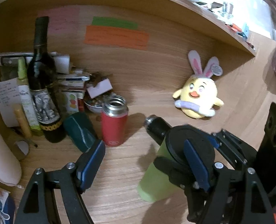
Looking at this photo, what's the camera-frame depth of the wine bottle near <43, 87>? 18.1cm
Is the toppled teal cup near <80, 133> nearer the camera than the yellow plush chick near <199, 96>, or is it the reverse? the toppled teal cup
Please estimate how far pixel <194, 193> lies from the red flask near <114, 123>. 21.1cm
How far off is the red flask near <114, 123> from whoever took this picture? 26.1cm
